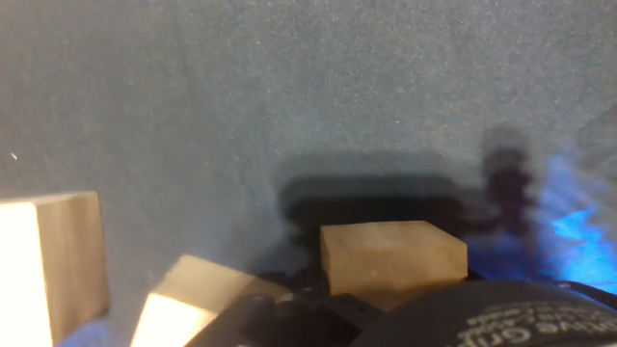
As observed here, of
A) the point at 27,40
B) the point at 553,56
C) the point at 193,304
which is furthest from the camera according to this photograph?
the point at 553,56

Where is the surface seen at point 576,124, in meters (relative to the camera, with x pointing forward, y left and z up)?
(0.247, -0.148, 0.029)

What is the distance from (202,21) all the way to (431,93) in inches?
5.04

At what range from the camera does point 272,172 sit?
236mm

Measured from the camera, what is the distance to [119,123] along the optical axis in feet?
0.748

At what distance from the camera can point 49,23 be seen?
223 millimetres

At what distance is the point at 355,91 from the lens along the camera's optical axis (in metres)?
0.236

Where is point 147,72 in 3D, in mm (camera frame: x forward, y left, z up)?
(228, 87, 53)

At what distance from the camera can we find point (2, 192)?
0.226 metres

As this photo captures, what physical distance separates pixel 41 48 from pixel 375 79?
0.173 meters

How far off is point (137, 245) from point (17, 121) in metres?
0.087

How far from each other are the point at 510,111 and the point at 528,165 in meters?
0.032

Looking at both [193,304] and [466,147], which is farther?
[466,147]

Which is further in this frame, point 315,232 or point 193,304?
point 315,232

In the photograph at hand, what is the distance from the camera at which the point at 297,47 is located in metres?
0.233

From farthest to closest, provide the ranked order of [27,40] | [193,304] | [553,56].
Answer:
1. [553,56]
2. [27,40]
3. [193,304]

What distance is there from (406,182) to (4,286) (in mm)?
191

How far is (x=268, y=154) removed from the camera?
0.770 feet

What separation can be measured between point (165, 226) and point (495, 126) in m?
0.189

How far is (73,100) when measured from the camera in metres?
0.226

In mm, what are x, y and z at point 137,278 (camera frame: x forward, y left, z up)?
(233, 95, -55)

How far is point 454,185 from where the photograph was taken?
244mm
